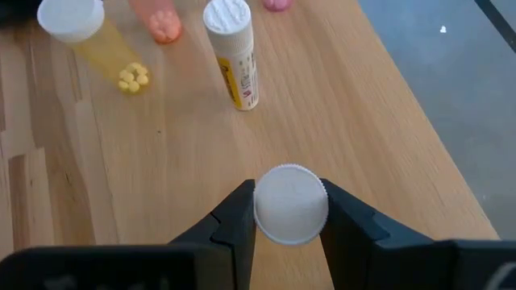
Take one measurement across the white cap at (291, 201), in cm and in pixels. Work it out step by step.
True span ≈ 2.7 cm
Endpoints: (291, 164), (291, 244)
Span in pixels = 244 - 164 = 80 px
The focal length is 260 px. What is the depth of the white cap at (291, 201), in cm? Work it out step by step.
Distance from the camera = focal length · true span / span in pixels = 260 · 2.7 / 80 = 8.8 cm
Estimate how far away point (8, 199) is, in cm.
30.2
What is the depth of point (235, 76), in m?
0.124
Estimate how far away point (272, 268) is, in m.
0.140
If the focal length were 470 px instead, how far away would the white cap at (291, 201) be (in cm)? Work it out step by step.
Distance from the camera = focal length · true span / span in pixels = 470 · 2.7 / 80 = 15.9 cm
